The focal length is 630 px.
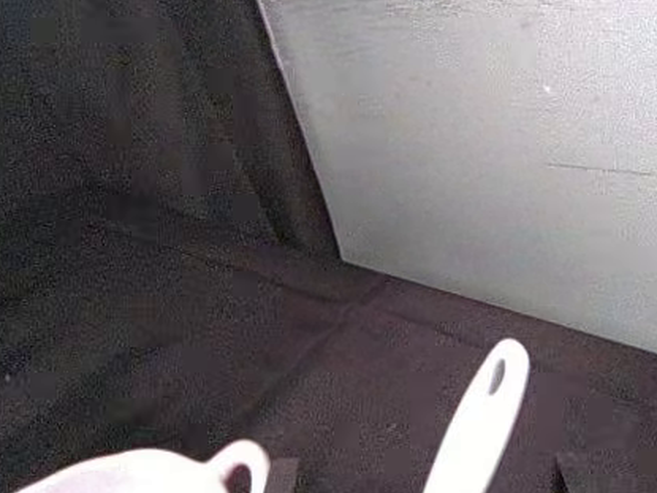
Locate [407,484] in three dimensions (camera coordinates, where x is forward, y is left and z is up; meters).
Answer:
(0.339, -0.044, -0.131)

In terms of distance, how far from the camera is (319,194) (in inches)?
39.73

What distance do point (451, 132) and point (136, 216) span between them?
0.396 m

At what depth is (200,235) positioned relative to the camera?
66.9 centimetres

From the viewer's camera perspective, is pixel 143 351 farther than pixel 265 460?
Yes

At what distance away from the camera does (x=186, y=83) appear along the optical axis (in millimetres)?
905

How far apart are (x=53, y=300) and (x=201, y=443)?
0.300m

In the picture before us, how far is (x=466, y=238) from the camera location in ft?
2.809

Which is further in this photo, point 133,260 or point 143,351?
point 133,260

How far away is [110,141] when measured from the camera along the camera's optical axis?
0.910 m

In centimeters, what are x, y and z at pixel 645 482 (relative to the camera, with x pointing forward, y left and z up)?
(29.6, -15.7, -11.8)

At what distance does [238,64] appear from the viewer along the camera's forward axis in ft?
2.910

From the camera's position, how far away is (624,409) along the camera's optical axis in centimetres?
33.3

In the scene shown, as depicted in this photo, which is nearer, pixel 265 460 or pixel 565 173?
pixel 265 460

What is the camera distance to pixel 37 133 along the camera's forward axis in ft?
2.859

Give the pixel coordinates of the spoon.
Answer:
[456,476]

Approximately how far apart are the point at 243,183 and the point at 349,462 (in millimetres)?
680

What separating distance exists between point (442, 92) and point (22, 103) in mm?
546
